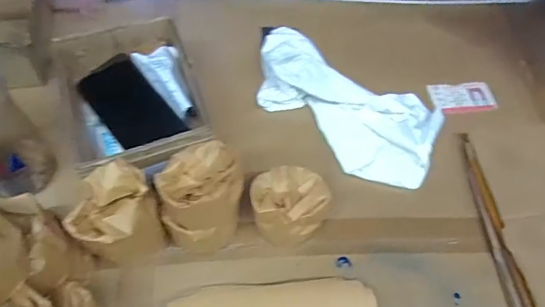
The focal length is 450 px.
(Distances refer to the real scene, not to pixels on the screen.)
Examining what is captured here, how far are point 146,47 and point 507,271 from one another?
0.522 m

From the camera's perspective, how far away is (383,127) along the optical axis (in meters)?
0.606

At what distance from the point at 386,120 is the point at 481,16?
0.900ft

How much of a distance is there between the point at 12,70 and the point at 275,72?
13.25 inches

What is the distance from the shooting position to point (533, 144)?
596 millimetres

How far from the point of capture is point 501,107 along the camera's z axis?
65.9 centimetres

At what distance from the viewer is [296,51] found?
641mm

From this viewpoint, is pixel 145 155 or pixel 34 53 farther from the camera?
pixel 34 53

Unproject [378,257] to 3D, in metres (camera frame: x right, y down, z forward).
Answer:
(0.121, 0.119, 0.518)

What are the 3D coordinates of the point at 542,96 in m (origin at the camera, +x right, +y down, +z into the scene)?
(0.398, -0.084, 0.667)

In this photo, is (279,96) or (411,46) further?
(411,46)

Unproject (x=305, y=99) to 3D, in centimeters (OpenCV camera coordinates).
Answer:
(4.6, -7.4, 62.6)

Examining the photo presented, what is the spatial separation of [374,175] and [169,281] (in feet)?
0.906

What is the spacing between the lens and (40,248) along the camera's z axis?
409mm

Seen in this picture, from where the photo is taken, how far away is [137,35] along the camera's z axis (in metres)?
0.587

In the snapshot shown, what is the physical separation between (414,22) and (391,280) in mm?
427

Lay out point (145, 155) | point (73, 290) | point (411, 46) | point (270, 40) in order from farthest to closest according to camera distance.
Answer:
point (411, 46)
point (270, 40)
point (145, 155)
point (73, 290)

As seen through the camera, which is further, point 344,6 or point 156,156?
point 344,6

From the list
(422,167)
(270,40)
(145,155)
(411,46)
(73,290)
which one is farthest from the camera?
(411,46)

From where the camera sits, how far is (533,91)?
2.218ft

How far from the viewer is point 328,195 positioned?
492mm

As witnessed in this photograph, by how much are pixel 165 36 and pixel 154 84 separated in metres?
0.071

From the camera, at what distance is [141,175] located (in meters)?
0.433
